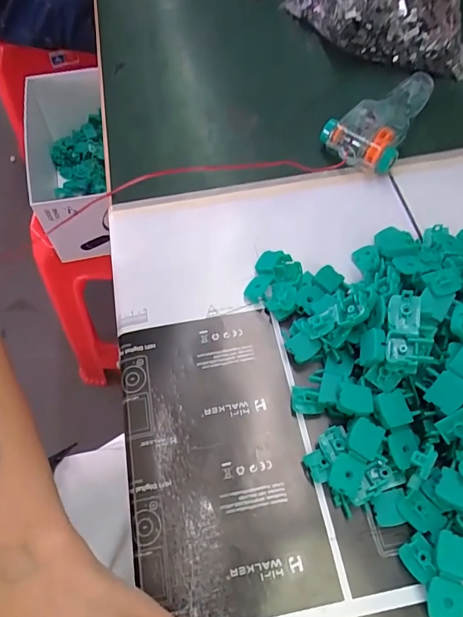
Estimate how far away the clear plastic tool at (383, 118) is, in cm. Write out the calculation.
Opposite edges: (420, 71), (368, 167)
Physical span across the line of sight ≈ 9.8 cm
Span in pixels = sqrt((420 - 368)^2 + (167 - 71)^2) = 109 px
Focal length ≈ 430 px
Depth = focal length * physical span / span in pixels = 430 * 9.8 / 109 = 38.7 cm
